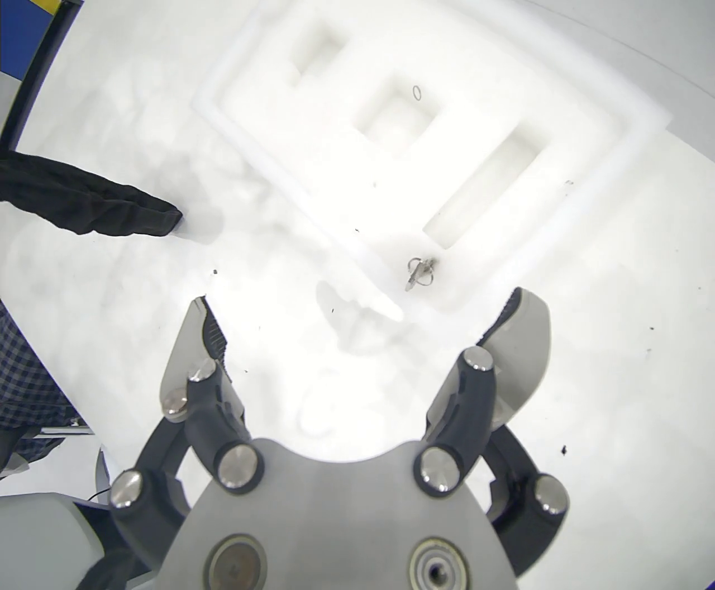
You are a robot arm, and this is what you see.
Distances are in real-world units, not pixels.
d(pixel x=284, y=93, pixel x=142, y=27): 11.1 inches
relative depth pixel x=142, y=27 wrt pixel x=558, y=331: 4.3 inches
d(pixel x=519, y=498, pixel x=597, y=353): 7.3 inches
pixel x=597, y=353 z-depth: 7.3 inches
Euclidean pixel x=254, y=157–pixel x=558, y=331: 11.0 inches
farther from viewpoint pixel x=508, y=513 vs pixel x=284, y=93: pixel x=284, y=93
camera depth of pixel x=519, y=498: 2.6 inches
